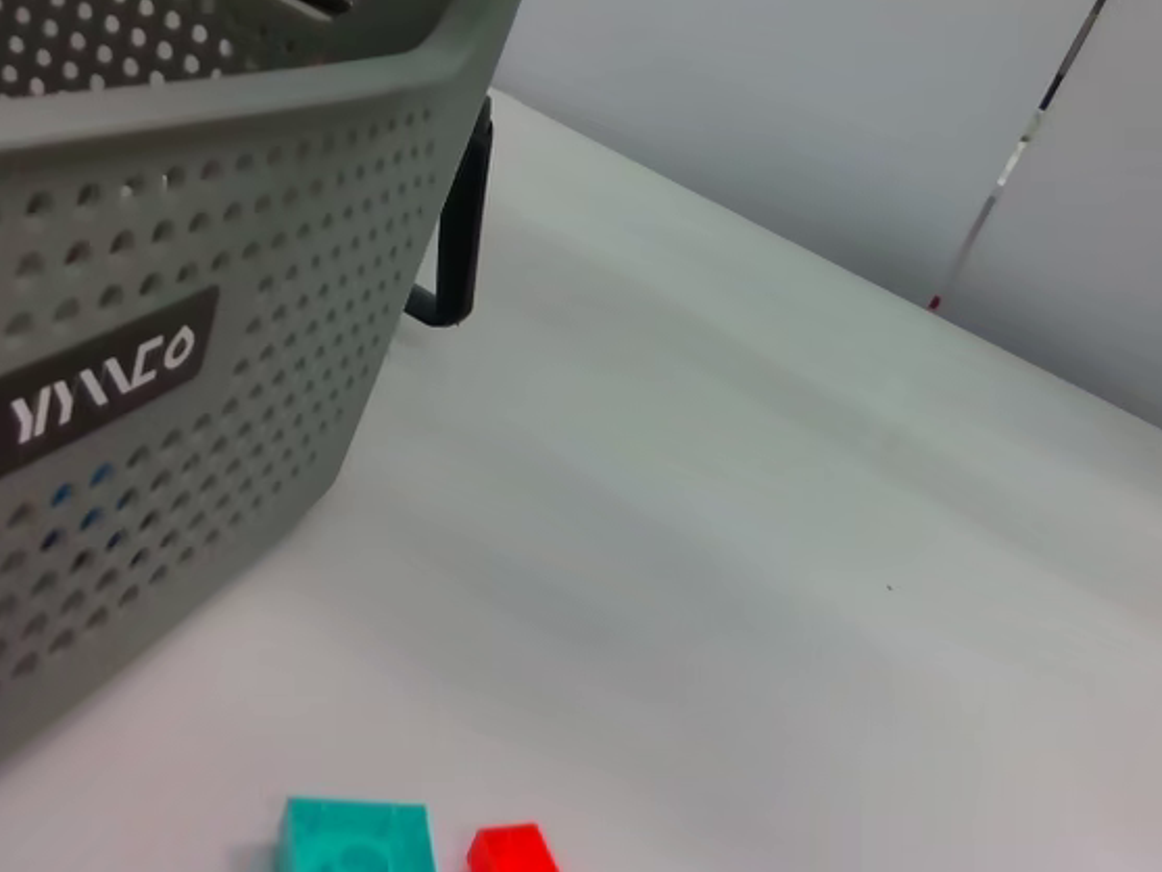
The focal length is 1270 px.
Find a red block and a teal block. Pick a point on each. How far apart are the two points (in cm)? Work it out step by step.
Red block: at (503, 852), depth ≈ 28.2 cm
Teal block: at (332, 841), depth ≈ 26.8 cm
Offset across the image ≈ 3.5 cm
Depth offset = 28.2 - 26.8 = 1.4 cm
Straight-line distance = √(offset across the image² + depth offset²) = √(3.5² + 1.4²) = 3.8 cm
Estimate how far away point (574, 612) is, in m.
0.394
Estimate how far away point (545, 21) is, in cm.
91.4
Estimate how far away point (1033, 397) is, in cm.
78.3
